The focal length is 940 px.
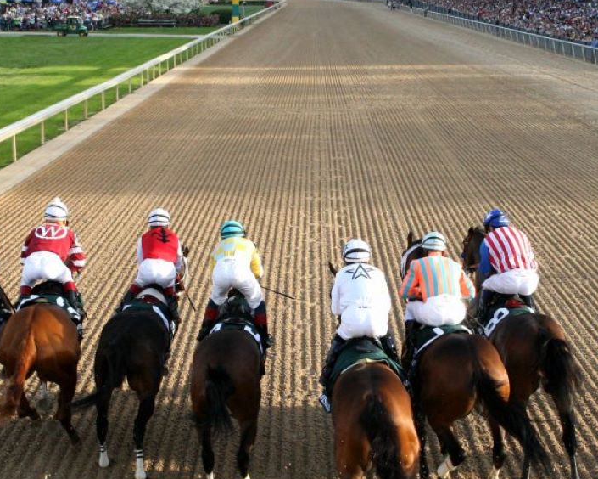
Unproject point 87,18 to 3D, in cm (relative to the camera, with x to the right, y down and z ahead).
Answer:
(-1109, -1167, 5079)

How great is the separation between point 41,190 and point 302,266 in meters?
5.17

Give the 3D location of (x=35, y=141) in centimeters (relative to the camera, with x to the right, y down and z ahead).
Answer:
(-484, -180, 1777)

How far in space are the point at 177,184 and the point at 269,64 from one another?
17067 millimetres

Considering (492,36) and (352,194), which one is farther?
(492,36)

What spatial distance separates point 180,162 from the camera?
15.4 m

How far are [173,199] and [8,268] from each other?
3307 millimetres

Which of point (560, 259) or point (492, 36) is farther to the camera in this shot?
point (492, 36)

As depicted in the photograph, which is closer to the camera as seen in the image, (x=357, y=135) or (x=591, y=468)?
(x=591, y=468)

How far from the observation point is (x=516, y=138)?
57.1 feet

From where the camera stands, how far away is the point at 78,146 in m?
17.0

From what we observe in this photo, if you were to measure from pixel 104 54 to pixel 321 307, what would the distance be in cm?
2838

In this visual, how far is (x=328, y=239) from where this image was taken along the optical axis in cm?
1098

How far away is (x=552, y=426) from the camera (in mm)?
6481

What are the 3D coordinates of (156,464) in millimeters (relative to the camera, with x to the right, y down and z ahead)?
(-915, 1455, 6129)

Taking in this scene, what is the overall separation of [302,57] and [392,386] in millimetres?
28626

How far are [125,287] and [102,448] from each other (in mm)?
3379

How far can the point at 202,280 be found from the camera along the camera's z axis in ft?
31.1

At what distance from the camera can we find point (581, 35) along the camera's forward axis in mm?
37771

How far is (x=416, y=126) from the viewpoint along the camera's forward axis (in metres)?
18.7

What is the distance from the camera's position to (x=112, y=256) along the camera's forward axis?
1039 centimetres

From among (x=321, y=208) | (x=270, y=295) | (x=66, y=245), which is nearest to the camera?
(x=66, y=245)

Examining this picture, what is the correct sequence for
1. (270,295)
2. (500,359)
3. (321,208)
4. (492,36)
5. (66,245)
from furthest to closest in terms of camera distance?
(492,36)
(321,208)
(270,295)
(66,245)
(500,359)
